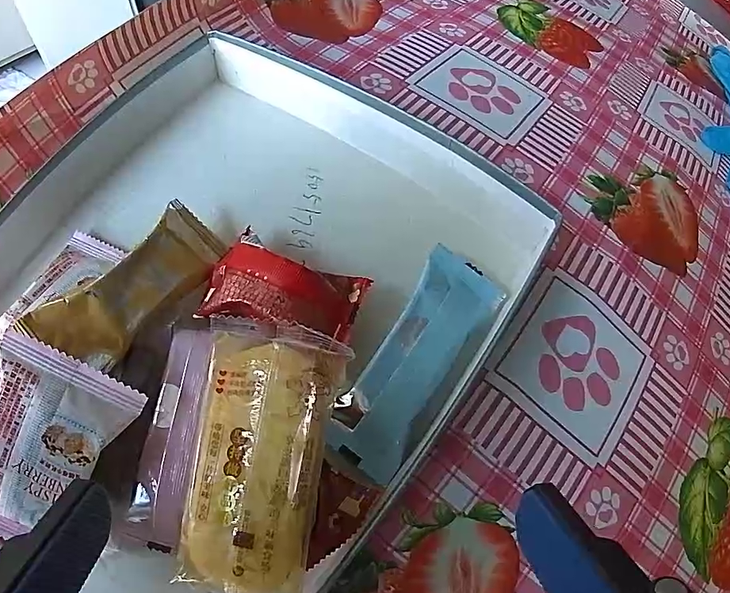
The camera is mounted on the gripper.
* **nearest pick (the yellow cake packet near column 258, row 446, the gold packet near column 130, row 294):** The yellow cake packet.
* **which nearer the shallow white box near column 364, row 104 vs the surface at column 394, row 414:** The surface at column 394, row 414.
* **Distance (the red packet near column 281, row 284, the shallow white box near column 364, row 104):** 0.104 m.
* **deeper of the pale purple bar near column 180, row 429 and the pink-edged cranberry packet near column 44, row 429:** The pale purple bar.
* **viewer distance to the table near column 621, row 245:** 0.242 m.
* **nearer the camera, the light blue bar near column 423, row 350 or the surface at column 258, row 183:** The light blue bar near column 423, row 350.
